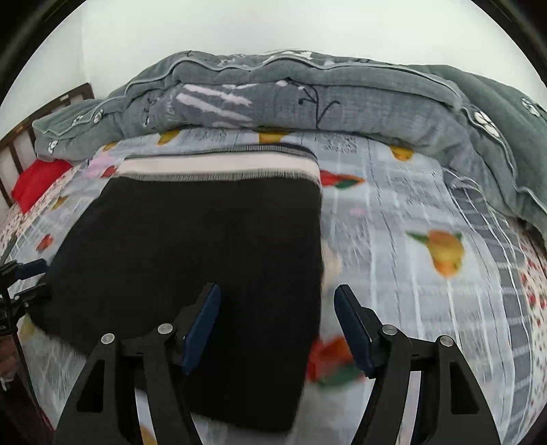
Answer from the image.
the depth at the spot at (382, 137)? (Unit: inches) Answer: 12.6 in.
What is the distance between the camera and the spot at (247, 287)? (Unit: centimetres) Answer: 12.5 cm.
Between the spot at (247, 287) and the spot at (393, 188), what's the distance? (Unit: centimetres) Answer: 25.7 cm.
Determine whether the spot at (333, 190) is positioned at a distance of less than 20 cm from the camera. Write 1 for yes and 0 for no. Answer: 0
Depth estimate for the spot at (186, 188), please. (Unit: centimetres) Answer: 18.7 cm.
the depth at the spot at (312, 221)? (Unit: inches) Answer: 5.8 in.
